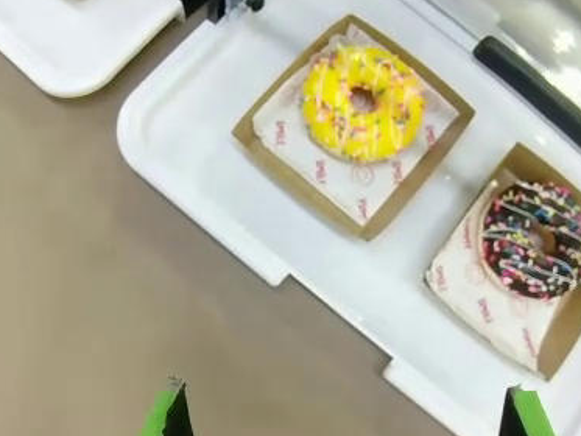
> Estimate how far the surface at (349, 424) lies from the surface at (156, 182) in the physical scene. Give it in cm. Digits only.
22.7
> How long would a straight line from the surface at (388, 207) to the surface at (209, 120) be? Give it in cm. Digits only.
15.2
> Need depth of the surface at (42, 190) from the camera. Give it in cm. Digits only.
42.0
> What distance separates the surface at (399, 168) from the surface at (11, 78)? Give it in cm. Digits only.
33.3
> What distance separates the surface at (11, 78) from the camera? Give it in cm. Digits only.
43.5
> Camera distance of the surface at (349, 424)? Give it in cm. Digits only.
40.1
